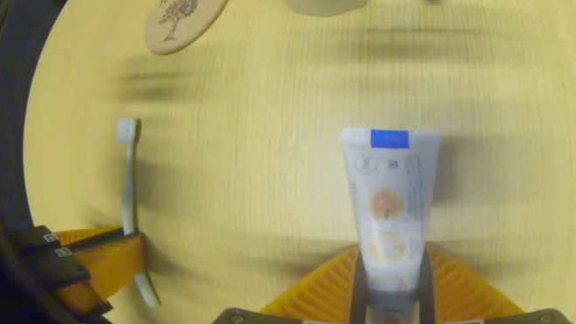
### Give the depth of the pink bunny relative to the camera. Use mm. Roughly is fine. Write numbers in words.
Can't see any pink bunny

### Where in the image can you see a white toothpaste tube?
(x=389, y=194)

